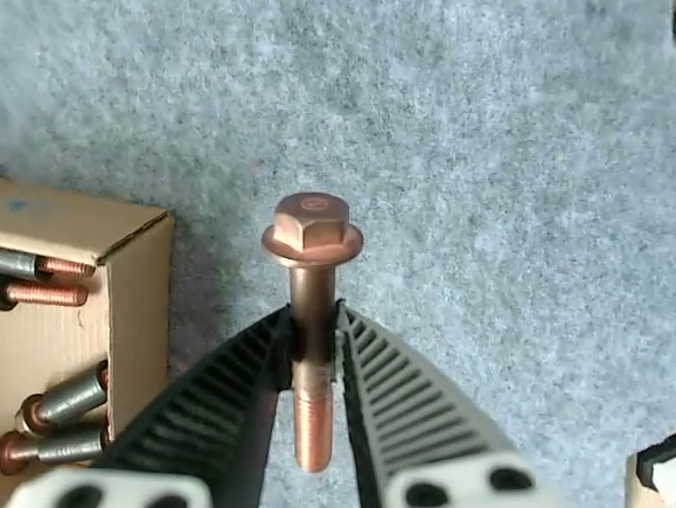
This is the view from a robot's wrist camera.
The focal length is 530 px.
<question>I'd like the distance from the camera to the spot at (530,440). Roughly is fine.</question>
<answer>24cm</answer>
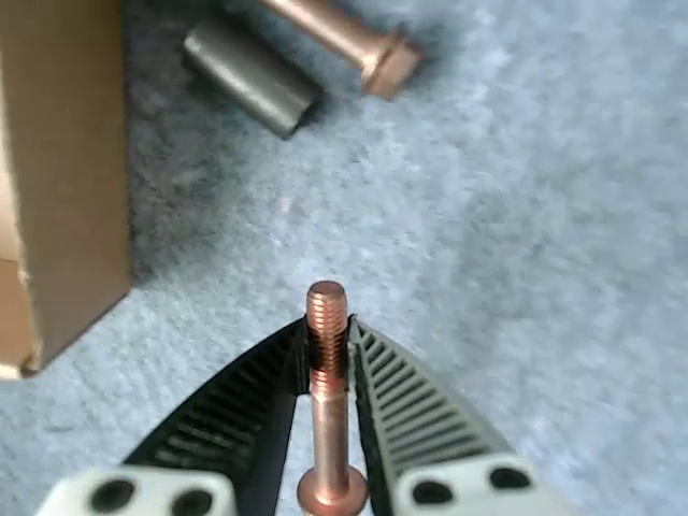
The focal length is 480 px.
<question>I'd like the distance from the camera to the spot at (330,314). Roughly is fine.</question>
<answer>11cm</answer>
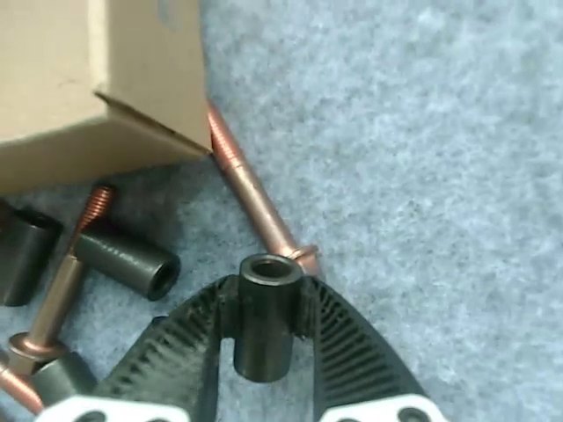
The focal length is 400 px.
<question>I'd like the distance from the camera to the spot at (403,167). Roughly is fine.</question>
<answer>13cm</answer>
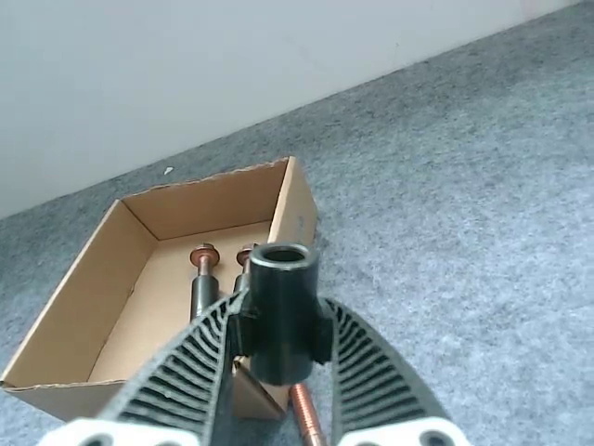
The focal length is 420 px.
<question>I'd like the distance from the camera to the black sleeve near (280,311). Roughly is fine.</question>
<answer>10cm</answer>
